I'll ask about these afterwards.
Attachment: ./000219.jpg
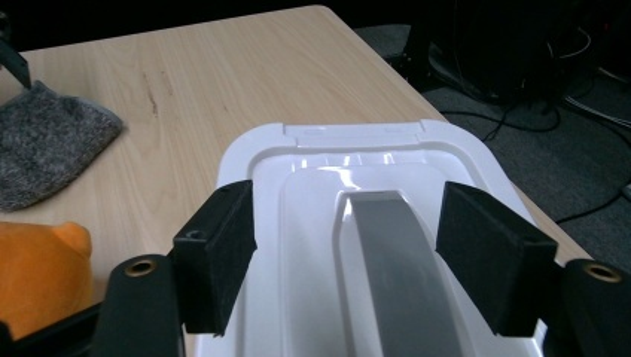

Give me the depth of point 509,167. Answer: 1.33m
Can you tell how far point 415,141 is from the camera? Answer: 0.21m
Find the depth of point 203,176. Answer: 0.34m
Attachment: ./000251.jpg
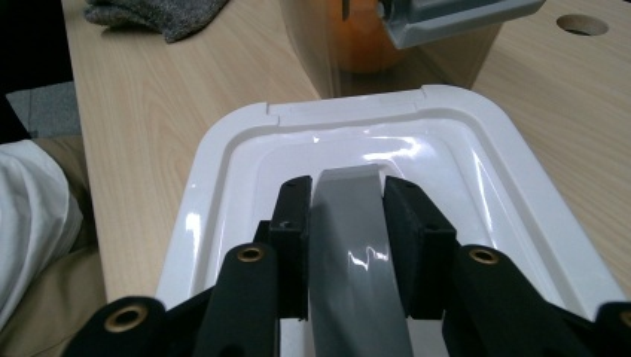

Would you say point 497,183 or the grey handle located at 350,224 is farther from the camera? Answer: Point 497,183
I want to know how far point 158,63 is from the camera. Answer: 0.37m
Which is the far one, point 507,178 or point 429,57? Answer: Point 429,57
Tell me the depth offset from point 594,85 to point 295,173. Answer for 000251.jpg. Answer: -0.13m
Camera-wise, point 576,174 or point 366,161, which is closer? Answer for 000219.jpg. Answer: Point 366,161
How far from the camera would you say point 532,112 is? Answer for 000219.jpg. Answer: 1.55m
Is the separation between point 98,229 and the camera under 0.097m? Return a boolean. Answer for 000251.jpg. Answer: False
